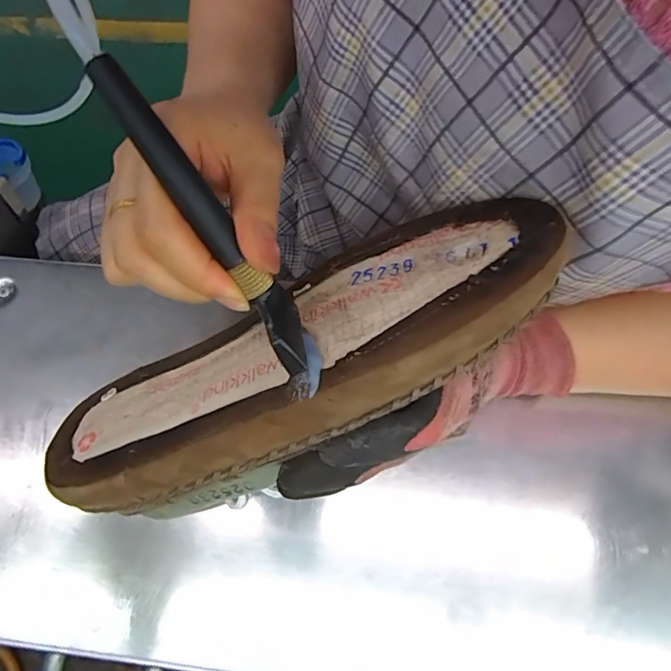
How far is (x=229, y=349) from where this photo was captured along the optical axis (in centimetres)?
24.5

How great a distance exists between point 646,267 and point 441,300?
0.10m

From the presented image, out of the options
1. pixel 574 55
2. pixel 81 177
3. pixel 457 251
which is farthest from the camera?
pixel 81 177

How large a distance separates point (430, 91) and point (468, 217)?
0.06 meters

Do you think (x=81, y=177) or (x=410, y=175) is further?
(x=81, y=177)

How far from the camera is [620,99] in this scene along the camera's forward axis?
0.583ft

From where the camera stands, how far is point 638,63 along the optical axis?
16.8 centimetres

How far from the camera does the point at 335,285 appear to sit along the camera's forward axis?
0.787 feet

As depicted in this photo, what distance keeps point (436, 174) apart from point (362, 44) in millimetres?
75

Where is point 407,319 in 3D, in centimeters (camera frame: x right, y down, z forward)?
(2.8, -0.7, 20.5)

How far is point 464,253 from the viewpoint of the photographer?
8.71 inches

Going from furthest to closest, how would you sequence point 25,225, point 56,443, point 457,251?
1. point 25,225
2. point 56,443
3. point 457,251

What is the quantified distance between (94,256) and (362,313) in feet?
1.12

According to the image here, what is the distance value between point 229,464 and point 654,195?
7.93 inches

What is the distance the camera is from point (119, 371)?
325 millimetres

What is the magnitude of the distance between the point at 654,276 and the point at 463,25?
0.14 m

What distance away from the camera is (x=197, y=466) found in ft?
0.72

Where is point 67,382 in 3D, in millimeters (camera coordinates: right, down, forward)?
(-186, 33, 323)

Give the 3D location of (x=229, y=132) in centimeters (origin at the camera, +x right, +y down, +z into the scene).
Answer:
(-4.5, -8.6, 19.8)

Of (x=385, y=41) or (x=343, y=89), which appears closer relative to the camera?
(x=385, y=41)

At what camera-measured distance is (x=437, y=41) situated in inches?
8.80

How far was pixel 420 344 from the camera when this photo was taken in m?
0.19

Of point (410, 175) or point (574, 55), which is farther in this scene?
point (410, 175)
